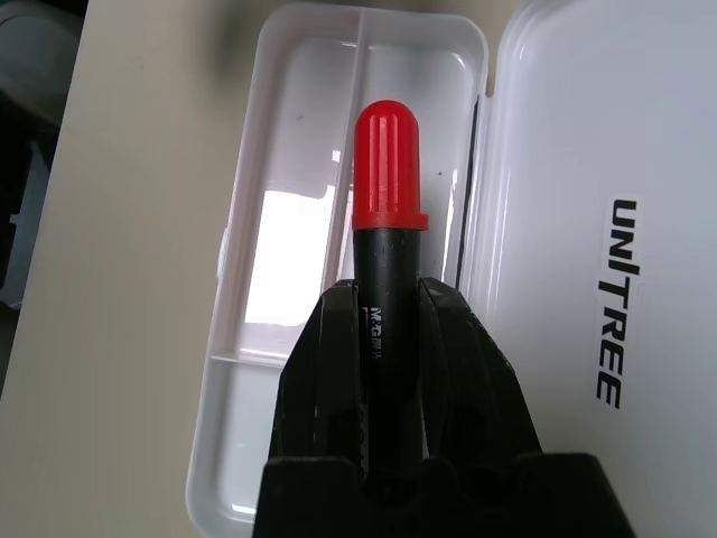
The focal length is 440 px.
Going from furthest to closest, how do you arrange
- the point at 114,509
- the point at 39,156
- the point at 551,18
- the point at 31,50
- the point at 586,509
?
the point at 39,156, the point at 31,50, the point at 114,509, the point at 551,18, the point at 586,509

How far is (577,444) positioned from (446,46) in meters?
0.14

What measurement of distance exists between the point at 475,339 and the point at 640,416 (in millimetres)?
47

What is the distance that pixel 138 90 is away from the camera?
18.1cm

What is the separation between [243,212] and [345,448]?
0.12 m

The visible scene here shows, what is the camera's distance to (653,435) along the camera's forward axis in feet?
0.32

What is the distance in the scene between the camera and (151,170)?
0.582 feet

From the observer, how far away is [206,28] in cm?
18.0

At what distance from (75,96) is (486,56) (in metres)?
0.17

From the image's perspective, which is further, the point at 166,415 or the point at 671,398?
the point at 166,415

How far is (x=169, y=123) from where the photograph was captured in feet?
0.58

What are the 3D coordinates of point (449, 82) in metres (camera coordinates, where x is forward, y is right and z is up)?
(0.167, 0.037, 0.070)

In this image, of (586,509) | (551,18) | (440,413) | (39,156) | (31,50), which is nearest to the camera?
(586,509)

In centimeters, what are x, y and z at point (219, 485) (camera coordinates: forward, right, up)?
(16.3, -4.9, -8.1)

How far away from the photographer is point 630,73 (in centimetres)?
11.6

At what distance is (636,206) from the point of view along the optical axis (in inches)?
4.32

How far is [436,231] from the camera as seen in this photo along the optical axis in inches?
6.44

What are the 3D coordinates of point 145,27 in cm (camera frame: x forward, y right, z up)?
(18.2, -8.6, 10.0)

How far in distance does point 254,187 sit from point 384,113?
7.4cm

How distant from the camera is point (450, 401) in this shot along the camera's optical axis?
0.08m

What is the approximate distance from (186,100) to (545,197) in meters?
0.14

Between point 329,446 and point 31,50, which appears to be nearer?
point 329,446

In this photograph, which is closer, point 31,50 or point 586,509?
point 586,509
